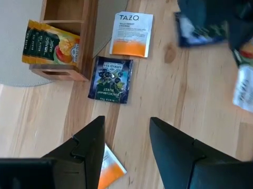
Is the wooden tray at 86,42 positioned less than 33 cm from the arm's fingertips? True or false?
True.

